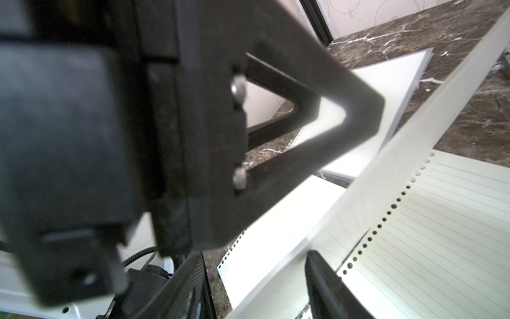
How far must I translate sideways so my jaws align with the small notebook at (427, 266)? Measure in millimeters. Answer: right 169 millimeters
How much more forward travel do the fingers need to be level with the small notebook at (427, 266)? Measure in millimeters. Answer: 50 millimeters
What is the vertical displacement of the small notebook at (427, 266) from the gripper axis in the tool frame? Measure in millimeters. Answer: down 78 millimeters
